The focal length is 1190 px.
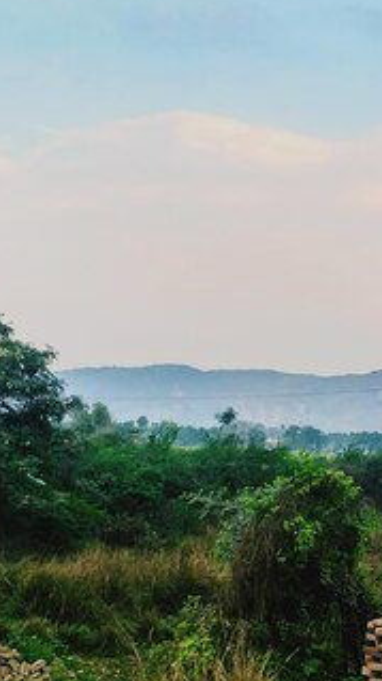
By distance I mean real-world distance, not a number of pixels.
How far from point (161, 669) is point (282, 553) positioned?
88.1 inches

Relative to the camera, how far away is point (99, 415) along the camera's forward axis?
161 ft

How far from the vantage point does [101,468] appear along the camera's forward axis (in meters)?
29.0

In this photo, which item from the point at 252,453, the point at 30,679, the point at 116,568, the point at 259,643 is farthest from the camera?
the point at 252,453

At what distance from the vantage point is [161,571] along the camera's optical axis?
58.8 ft

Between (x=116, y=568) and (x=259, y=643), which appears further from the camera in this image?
(x=116, y=568)

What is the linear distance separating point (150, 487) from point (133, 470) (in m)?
0.88

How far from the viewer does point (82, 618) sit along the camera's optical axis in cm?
1666

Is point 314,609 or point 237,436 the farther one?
point 237,436

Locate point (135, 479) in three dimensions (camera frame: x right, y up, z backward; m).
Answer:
(-1.34, -3.35, -28.74)

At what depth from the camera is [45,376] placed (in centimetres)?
2571

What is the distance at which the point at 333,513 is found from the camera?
11.9 m

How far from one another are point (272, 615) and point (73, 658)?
433 centimetres

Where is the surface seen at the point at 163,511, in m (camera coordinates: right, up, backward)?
(-0.67, -4.09, -28.45)

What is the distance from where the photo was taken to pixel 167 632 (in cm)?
1600

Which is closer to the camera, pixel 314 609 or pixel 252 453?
pixel 314 609

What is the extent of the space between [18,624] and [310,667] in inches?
224

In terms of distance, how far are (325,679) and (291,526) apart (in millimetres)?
1563

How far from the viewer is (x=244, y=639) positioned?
11.0 m

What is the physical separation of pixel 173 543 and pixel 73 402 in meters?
3.91

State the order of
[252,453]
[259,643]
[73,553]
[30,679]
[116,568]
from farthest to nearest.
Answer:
[252,453]
[73,553]
[116,568]
[30,679]
[259,643]

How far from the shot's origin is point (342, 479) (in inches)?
473

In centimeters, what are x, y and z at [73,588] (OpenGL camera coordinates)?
(-170, -358, -1713)
